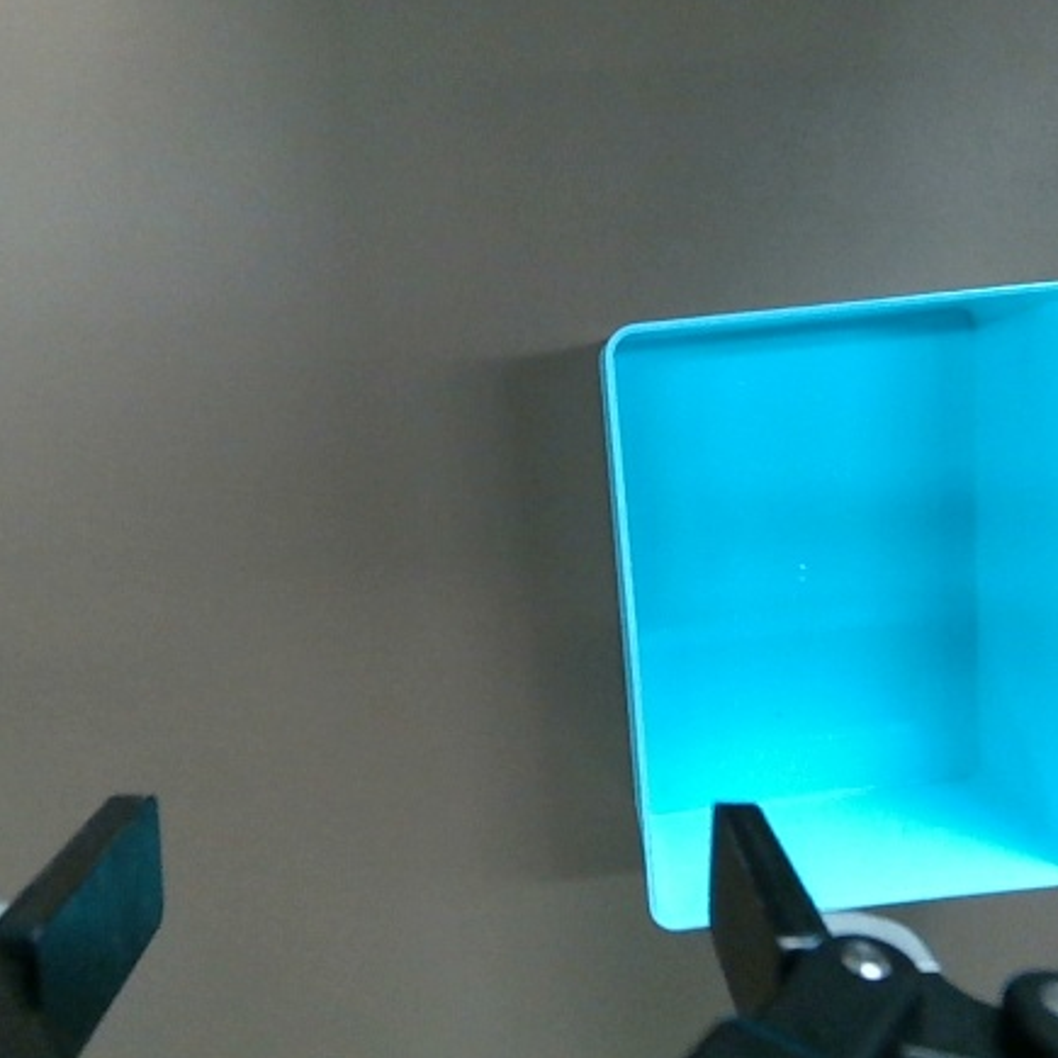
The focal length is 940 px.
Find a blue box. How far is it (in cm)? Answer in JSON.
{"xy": [854, 601], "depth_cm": 55.8}
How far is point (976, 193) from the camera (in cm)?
52.0
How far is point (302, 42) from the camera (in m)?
0.498
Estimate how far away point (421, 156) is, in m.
0.509
